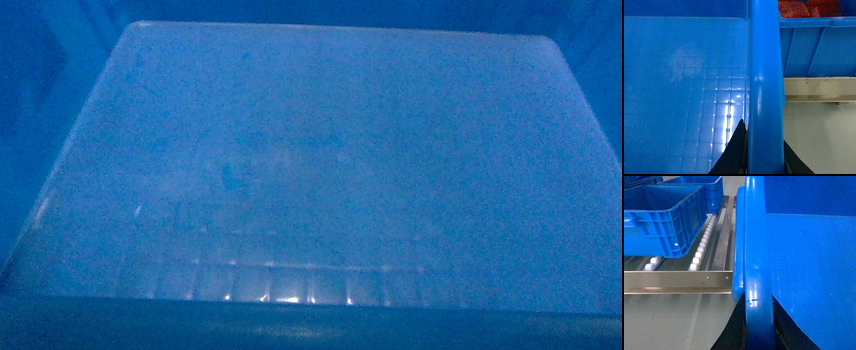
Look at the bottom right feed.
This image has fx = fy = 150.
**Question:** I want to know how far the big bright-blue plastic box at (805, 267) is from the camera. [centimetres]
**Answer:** The camera is 26.5 centimetres from the big bright-blue plastic box at (805, 267).

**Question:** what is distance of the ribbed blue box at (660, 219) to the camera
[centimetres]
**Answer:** It's roughly 41.9 centimetres from the lens.

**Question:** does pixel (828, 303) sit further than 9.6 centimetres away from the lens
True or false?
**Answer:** true

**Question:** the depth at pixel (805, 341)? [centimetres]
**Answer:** 6.2 centimetres.

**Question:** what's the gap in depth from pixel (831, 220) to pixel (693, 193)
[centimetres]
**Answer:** By about 29.0 centimetres.

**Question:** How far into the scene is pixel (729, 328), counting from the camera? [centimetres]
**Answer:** Close to 6.9 centimetres.

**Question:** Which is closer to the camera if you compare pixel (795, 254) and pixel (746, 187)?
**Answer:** I'd say pixel (746, 187).

